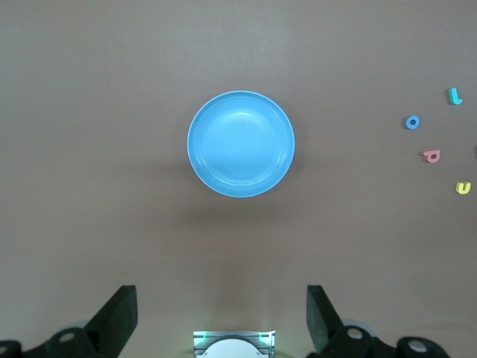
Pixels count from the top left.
> In the hand cam, gripper up or down to aim squarely at the blue plate at column 241, row 144? Reply in plain English.
The gripper should go up.
> How far should the hand move laterally to line up with the blue plate at column 241, row 144? Reply in plain English.
My estimate is 12 millimetres right.
> What's the along-axis gap between the gripper tips and the blue plate at column 241, row 144? Reply in plain English.
Looks like 392 millimetres.
